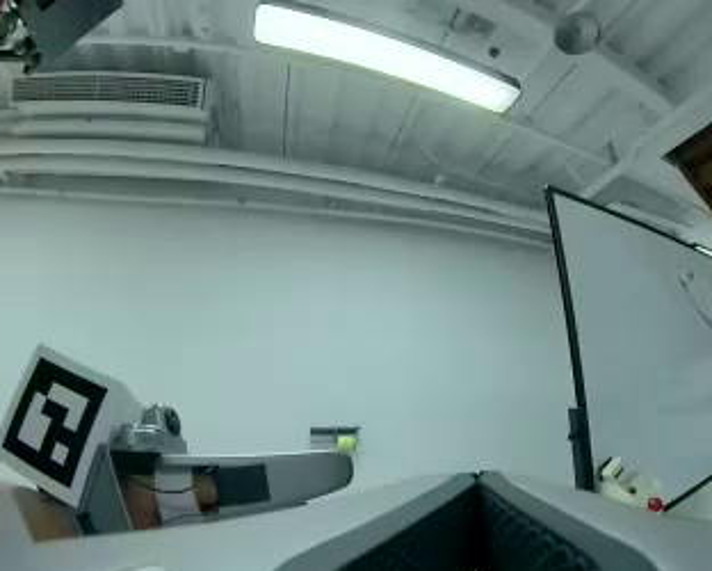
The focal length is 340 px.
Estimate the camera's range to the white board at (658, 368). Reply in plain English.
Along the camera's viewing axis, the white board at (658, 368) is 26.9 inches out.
